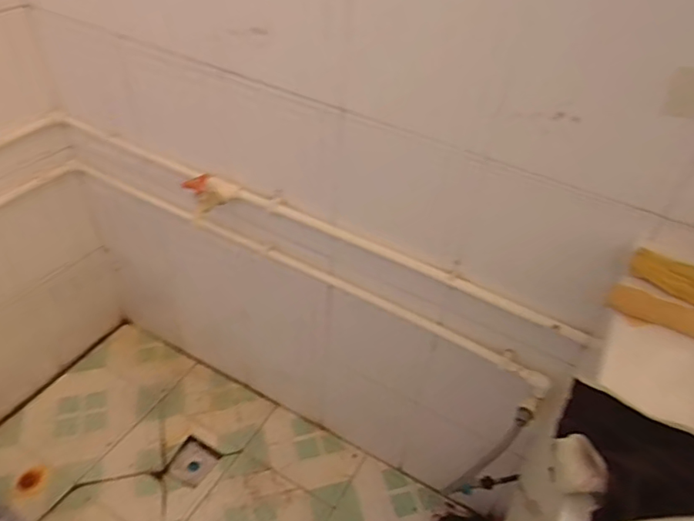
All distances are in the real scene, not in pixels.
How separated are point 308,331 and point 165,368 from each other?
59.4 centimetres

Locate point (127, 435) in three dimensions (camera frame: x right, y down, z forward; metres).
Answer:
(-0.608, 0.486, 1.489)

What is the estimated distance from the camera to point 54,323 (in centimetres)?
155.6

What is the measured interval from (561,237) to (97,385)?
135.7 centimetres

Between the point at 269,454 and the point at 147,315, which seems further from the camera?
the point at 147,315

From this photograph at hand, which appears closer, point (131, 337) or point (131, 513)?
point (131, 513)

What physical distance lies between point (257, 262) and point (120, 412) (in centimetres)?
70.1

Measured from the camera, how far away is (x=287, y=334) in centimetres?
137.9

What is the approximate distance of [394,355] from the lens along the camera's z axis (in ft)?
3.852

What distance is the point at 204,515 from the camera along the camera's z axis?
1.340 metres

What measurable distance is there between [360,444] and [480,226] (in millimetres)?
816

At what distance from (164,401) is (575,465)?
53.09 inches

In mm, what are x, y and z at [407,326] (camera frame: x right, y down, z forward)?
(122, 133, 1080)

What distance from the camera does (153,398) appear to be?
1.582m

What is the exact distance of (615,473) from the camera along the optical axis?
0.461m

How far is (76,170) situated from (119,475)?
791mm

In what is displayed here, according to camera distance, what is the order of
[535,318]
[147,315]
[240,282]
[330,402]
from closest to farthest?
1. [535,318]
2. [240,282]
3. [330,402]
4. [147,315]

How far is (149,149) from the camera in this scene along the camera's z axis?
1.156 metres

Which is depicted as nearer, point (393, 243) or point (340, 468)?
point (393, 243)

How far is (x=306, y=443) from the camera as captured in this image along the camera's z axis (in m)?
1.497

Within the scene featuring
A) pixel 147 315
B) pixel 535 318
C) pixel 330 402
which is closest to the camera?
pixel 535 318

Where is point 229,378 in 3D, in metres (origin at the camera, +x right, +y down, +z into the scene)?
(-0.365, 0.364, 1.661)

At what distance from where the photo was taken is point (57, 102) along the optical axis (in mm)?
1226
